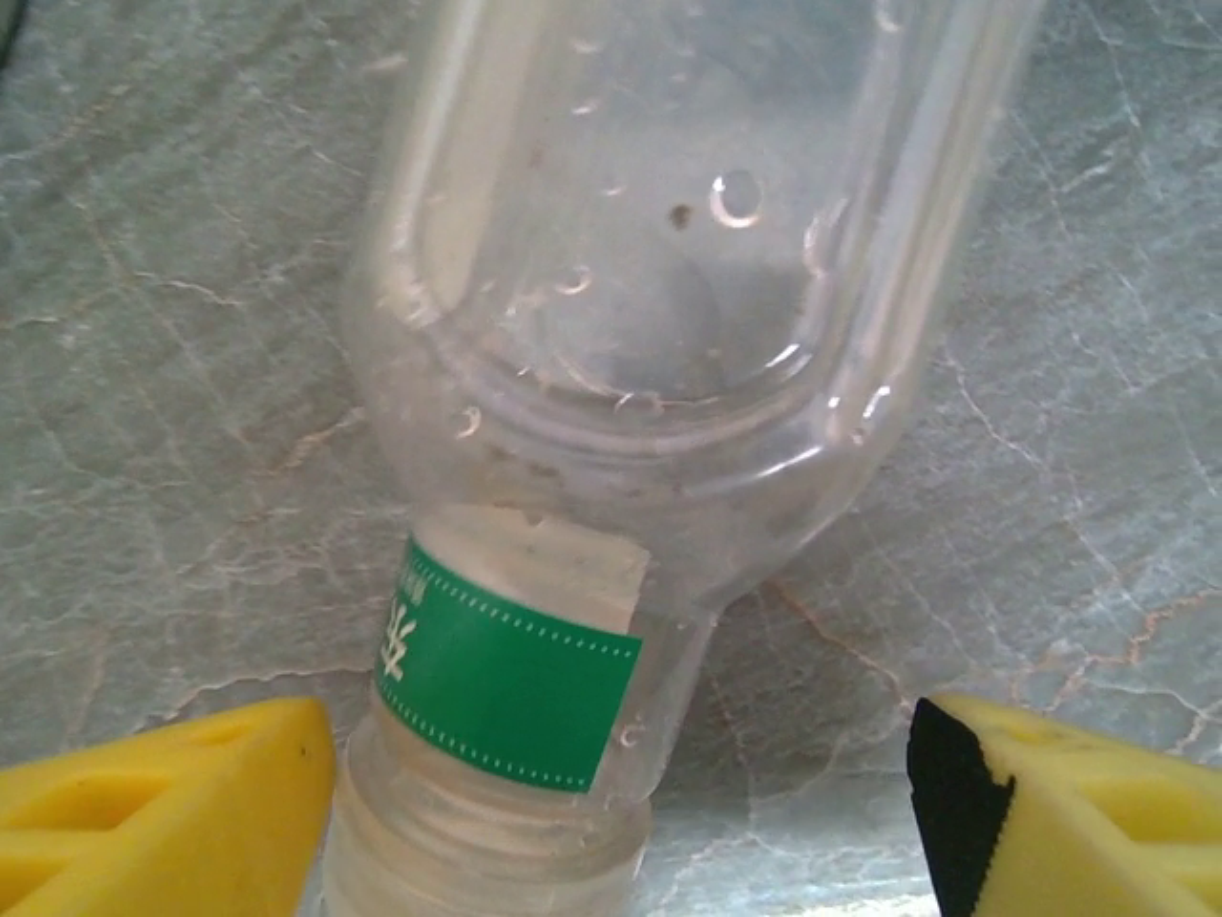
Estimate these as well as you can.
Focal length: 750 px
**Question:** How far from the camera would you say the green label located at (516, 688) is (millimetres)?
**Answer:** approx. 75 mm

**Question:** How wide should I open the fingers to get around the green label located at (516, 688) (millimetres)?
**Answer:** approx. 18 mm

